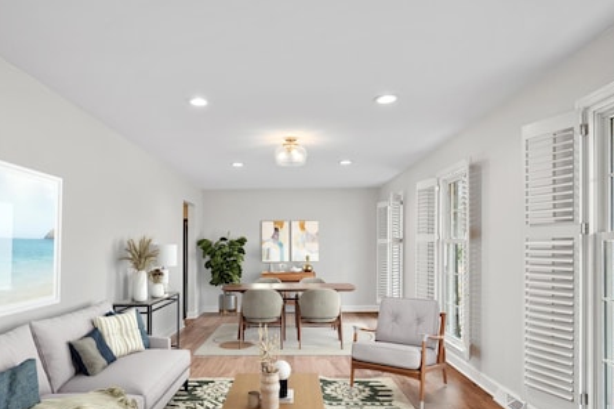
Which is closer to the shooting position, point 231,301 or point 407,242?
point 407,242

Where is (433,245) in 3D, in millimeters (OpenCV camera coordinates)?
(1661, 548, 5862)

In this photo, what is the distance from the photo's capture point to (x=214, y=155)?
5.91 metres

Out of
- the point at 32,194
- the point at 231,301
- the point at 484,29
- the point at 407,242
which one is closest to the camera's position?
the point at 484,29

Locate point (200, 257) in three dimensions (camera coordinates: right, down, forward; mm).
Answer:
(-2272, 1138, 9118)

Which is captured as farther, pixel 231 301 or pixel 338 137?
pixel 231 301

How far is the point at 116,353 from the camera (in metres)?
3.47

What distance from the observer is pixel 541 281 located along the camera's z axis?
10.7 ft

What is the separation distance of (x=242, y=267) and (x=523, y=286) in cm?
653

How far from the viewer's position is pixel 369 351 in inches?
160

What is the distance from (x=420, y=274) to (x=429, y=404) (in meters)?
2.65

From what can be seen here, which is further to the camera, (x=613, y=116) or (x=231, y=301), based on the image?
(x=231, y=301)

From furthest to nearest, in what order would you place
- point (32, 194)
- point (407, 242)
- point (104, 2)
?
point (407, 242)
point (32, 194)
point (104, 2)

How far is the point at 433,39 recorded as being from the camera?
2752 mm

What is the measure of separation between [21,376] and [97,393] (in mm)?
489

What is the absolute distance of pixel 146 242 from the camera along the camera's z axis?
5.09m

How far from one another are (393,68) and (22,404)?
3.12m

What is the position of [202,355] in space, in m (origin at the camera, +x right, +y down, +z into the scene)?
(-1.36, 1.95, 5.48)

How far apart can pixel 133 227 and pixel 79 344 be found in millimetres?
2268

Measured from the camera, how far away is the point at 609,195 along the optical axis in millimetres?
2918

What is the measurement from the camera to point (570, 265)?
3030 millimetres

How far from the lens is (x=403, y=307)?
459cm

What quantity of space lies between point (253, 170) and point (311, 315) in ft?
8.45
